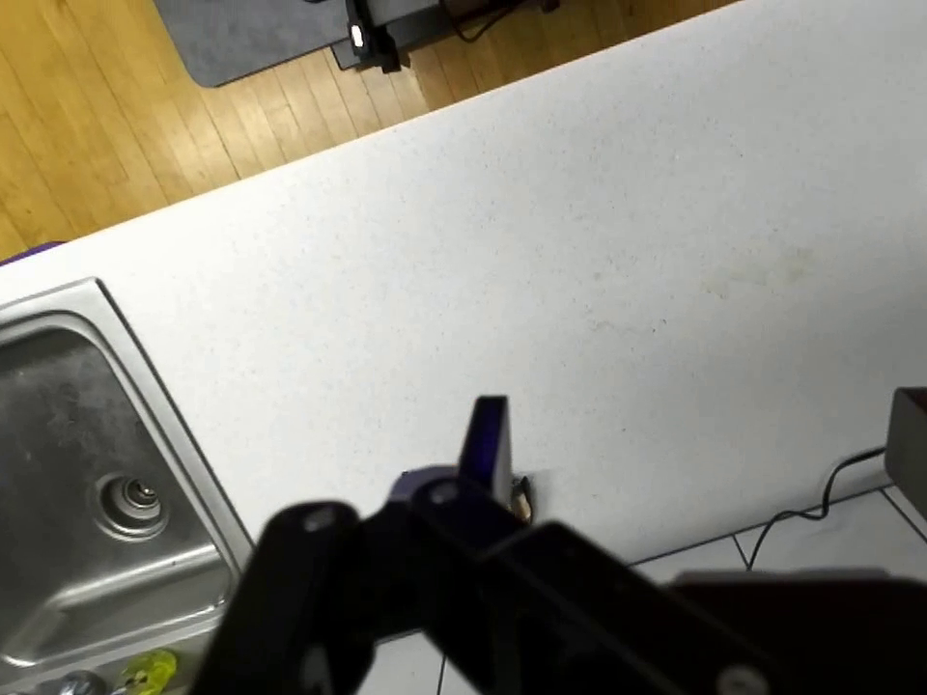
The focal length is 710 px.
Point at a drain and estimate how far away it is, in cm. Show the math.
Position in the image: (128, 503)
Endpoints: (98, 507), (164, 507)
Size in the image = 164 - 98 = 66 px
Physical size ~ 8.8 cm
Distance = focal length * physical size / size in the image = 710 * 8.8 / 66 = 94.7 cm
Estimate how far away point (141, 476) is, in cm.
93.2
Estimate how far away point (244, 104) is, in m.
1.57
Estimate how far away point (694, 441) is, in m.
0.91
